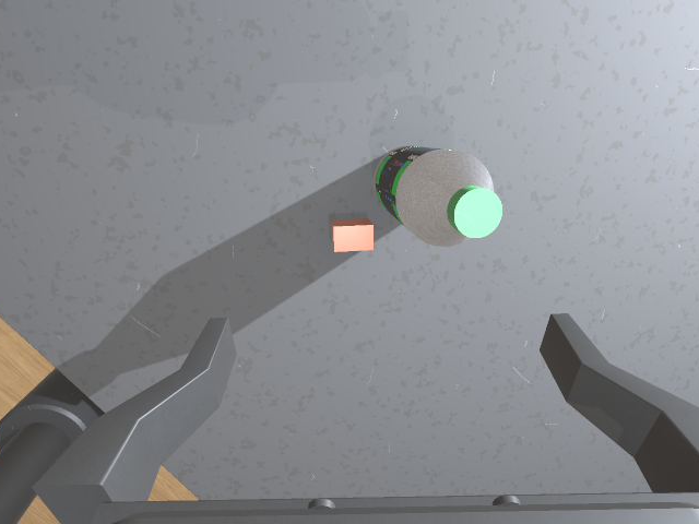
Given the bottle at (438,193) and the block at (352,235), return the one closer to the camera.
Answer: The bottle.
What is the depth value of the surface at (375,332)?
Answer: 0.460 m.
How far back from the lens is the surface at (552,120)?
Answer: 0.412 m.
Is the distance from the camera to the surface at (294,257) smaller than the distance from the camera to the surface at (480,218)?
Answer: Nope.
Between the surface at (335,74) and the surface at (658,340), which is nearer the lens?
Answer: The surface at (335,74).
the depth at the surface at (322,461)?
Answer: 0.503 m.
